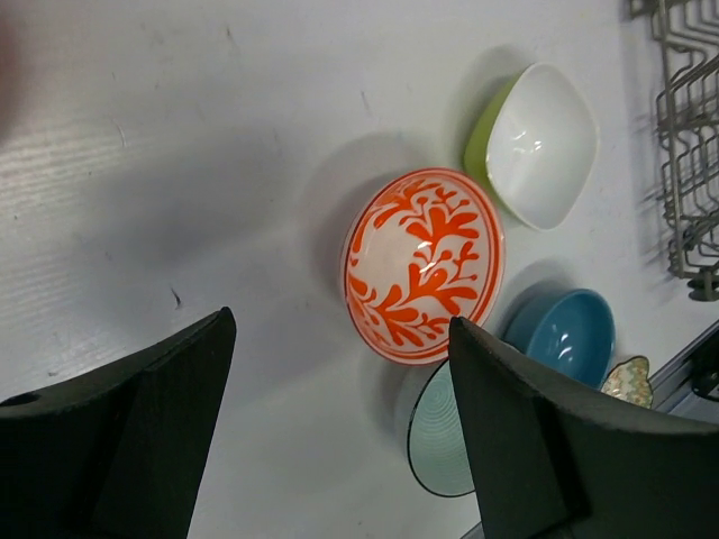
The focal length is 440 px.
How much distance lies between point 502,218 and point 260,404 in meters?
0.23

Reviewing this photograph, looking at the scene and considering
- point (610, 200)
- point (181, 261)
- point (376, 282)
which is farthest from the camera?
point (610, 200)

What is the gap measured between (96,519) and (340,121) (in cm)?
24.0

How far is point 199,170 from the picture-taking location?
9.29 inches

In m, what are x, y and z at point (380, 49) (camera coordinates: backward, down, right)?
(-0.275, -0.140, 0.014)

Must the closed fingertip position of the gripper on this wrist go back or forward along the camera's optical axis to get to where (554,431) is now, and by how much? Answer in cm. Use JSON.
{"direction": "back", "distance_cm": 8.0}

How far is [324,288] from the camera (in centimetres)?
28.5

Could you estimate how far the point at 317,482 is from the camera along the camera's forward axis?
0.31m

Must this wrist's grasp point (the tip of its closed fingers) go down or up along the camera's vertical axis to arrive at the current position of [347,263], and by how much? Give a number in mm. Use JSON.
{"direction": "up", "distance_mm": 22}

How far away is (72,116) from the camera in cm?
20.5

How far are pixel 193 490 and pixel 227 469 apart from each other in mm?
176

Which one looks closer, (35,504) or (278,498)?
(35,504)

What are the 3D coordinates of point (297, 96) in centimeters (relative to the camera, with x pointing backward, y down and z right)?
(-25.5, -10.3, -3.5)

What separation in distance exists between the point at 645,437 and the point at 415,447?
277mm

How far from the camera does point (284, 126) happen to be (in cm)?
25.4

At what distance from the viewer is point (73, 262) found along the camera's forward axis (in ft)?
0.71

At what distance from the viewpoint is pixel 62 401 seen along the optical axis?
7.4cm

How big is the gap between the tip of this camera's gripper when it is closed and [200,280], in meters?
0.13

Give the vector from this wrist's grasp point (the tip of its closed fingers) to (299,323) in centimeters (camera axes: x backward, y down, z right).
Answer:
(-13.1, 1.5, -3.1)

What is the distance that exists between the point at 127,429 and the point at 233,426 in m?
0.20

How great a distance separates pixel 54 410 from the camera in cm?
6.7

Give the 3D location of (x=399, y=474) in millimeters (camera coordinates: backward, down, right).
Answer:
(-344, 159, 33)

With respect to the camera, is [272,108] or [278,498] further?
[278,498]

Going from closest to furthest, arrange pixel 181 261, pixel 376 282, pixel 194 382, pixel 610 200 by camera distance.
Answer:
pixel 194 382 < pixel 181 261 < pixel 376 282 < pixel 610 200

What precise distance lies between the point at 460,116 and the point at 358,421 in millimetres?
231

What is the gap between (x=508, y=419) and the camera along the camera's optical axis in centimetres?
9.0
